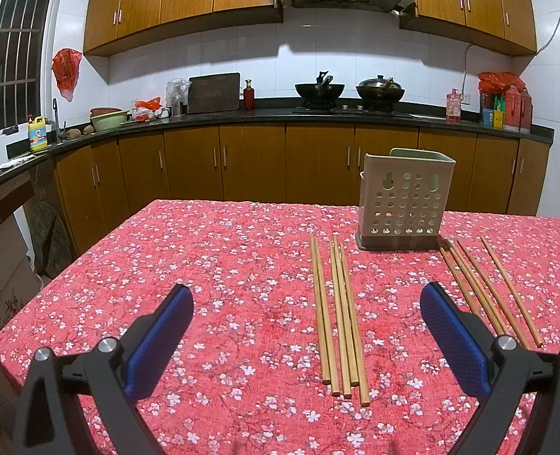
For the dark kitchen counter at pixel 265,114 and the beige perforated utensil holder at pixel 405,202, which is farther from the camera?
The dark kitchen counter
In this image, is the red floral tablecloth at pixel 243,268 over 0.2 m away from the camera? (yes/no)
Yes
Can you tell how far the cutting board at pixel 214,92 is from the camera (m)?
Approximately 1.85 m
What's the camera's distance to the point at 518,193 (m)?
Approximately 1.38 m
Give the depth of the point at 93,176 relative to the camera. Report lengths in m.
Approximately 1.37 m
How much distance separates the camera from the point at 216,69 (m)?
Approximately 1.82 m
